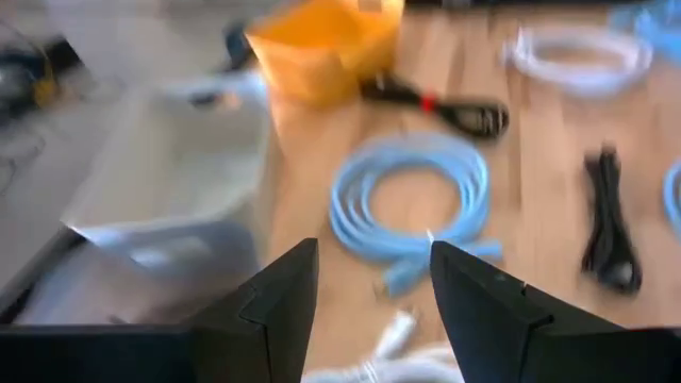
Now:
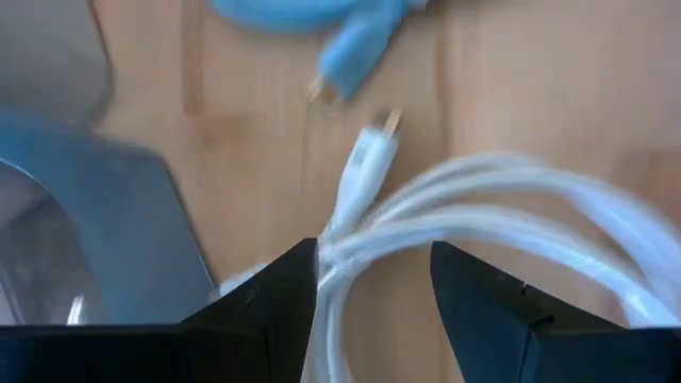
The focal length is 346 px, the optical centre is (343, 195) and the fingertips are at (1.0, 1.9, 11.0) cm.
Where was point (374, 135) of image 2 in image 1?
[405, 315]
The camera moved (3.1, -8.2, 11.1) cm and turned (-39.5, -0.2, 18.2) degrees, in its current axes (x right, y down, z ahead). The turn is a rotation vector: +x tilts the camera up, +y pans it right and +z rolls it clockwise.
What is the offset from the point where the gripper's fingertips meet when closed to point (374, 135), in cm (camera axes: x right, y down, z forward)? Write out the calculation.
In image 1: (405, 315)
Lens distortion: small
With the camera's turn undone = (405, 315) rotated by (39.5, 0.2, -18.2) degrees = (403, 43)
Disparity in y = 43 - 135 = -92 px
Pixels from centre = 43 - 195 = -152 px
Depth = (focal length × move down - pixels from centre × move ahead) / disparity = (346 × (-8.2) - (-152) × 11.1) / (-92) = (-2837.2 - (-1687.2)) / (-92) = -1150 / (-92) = 12.5 cm
Right of the camera = (x - centre x) × depth / focal length = (374 - 343) × 12.5 / 346 = 1.1 cm
Down from the camera = (y - centre y) × depth / focal length = (135 - 195) × 12.5 / 346 = -2.2 cm
Offset = (right, down, depth) - fingertips = (1.1, -2.2, 12.5) - (1.0, 1.9, 11.0) = (0.1, -4.1, 1.5) cm
Between the fingers? no
